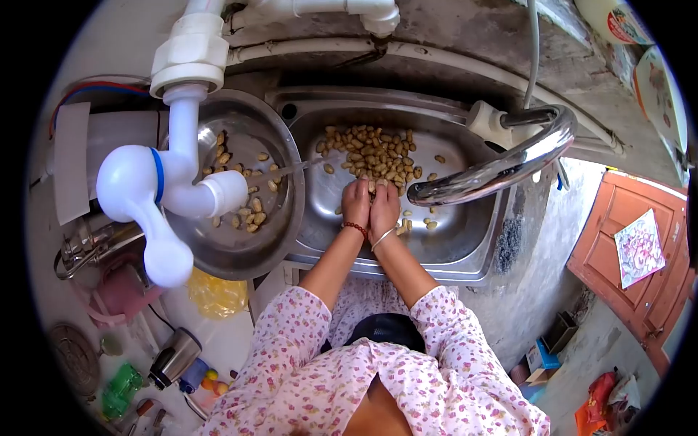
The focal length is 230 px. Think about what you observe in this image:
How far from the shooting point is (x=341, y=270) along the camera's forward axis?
1.297 ft

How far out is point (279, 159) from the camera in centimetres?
38.5

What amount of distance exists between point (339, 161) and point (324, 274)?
316mm

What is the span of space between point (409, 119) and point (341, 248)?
1.213 ft

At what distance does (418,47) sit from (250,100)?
0.831 feet

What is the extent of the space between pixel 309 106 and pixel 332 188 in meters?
0.246

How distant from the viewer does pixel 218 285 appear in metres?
0.418

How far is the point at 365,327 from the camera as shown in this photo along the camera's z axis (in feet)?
1.600

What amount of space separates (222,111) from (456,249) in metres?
0.624

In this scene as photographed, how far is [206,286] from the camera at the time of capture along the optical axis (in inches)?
15.00

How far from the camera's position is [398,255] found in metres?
0.381

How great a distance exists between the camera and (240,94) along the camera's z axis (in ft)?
0.918

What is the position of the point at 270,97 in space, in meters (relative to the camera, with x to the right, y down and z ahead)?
(-0.182, -0.233, 0.362)

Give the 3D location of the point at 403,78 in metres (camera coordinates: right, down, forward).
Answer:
(0.079, -0.284, 0.387)

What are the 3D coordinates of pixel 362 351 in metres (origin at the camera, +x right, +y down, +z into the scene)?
(-0.003, 0.172, 0.252)

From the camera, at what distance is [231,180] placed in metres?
0.126

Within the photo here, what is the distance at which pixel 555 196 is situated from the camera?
3.612 feet

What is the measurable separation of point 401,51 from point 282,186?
0.312m
